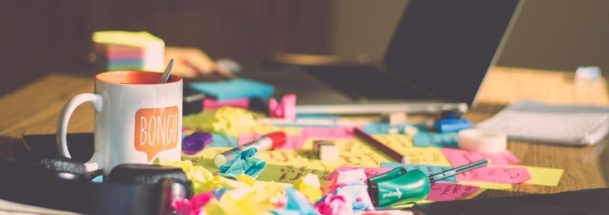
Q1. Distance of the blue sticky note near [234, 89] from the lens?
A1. 1.54 m

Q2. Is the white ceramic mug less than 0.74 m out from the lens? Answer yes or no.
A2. no

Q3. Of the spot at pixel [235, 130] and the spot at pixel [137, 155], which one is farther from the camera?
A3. the spot at pixel [235, 130]

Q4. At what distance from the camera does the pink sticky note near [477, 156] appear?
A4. 1.31 m

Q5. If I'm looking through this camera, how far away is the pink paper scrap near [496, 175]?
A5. 1.23 m

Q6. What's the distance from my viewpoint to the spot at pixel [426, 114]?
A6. 1.52 m

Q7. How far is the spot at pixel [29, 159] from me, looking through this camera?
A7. 1.06 m

